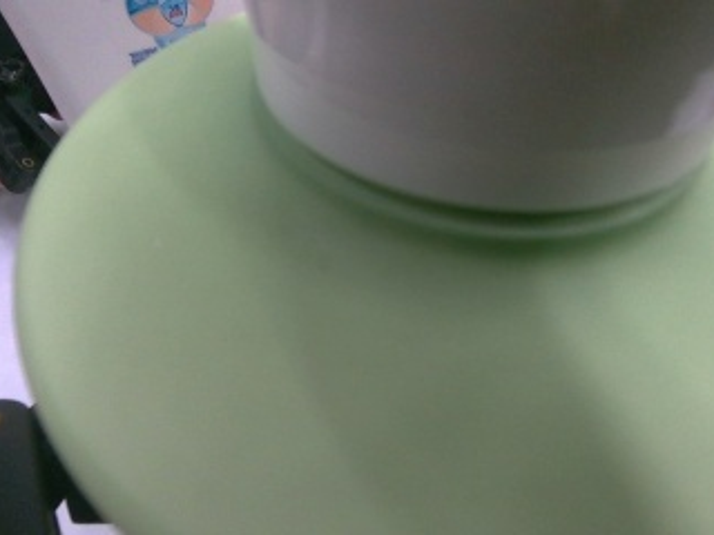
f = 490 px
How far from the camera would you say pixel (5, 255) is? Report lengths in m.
0.280 m

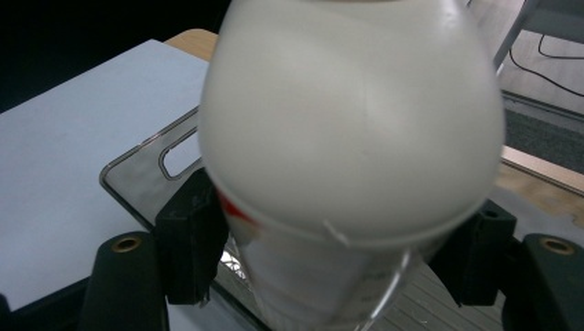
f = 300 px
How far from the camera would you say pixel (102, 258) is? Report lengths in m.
0.062 m

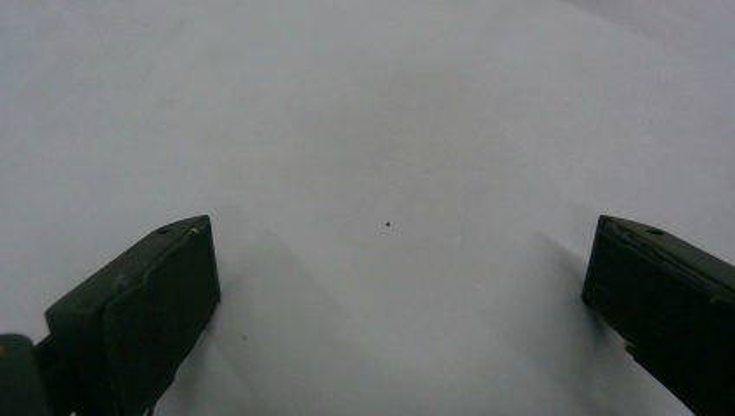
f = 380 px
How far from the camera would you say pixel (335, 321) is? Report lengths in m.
0.094 m

